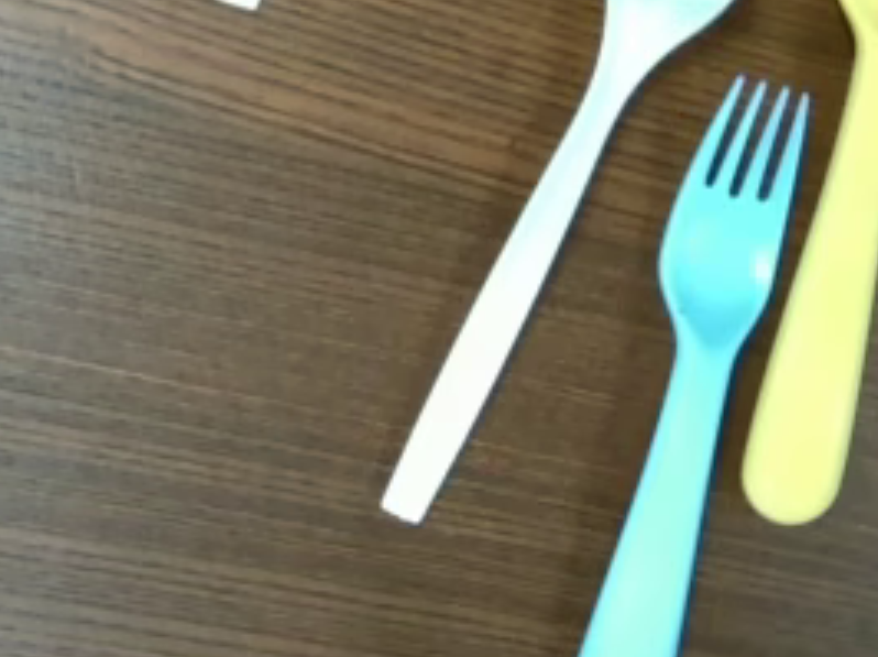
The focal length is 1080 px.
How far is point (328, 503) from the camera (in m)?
0.22
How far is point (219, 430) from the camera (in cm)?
21.9
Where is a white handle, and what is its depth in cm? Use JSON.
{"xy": [513, 282], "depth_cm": 22.6}
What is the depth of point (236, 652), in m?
0.22
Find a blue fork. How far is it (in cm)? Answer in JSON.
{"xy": [727, 229], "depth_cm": 22.8}
